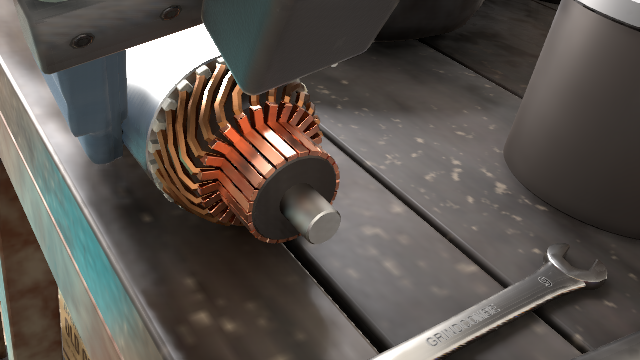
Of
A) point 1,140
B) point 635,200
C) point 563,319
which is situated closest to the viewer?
point 563,319

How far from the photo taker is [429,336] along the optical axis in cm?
16.3

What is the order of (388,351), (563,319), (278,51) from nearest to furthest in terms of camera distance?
(278,51) → (388,351) → (563,319)

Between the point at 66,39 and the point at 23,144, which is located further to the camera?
the point at 23,144

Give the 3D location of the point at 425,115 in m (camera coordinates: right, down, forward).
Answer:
(0.052, -0.032, 0.296)

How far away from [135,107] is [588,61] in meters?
0.158

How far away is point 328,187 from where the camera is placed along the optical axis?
0.170 m

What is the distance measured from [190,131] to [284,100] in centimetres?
2.7

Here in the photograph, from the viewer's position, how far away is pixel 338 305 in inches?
7.09

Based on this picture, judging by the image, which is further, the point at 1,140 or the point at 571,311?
the point at 1,140

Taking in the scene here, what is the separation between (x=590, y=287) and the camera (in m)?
0.199

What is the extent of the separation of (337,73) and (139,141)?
0.538ft

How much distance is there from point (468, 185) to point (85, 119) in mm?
150

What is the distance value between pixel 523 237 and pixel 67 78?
0.161 meters

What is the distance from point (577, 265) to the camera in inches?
8.33

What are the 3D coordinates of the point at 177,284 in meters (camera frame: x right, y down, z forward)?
(-0.040, 0.029, 0.169)

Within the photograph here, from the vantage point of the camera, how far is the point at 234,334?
15.7 centimetres

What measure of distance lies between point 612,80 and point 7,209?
0.406 meters

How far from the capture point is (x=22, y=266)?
474mm

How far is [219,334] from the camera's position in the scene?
15.7 centimetres

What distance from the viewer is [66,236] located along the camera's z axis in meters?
0.216

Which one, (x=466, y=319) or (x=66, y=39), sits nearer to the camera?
(x=66, y=39)

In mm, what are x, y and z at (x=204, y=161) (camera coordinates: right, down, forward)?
(-31, -5, 162)
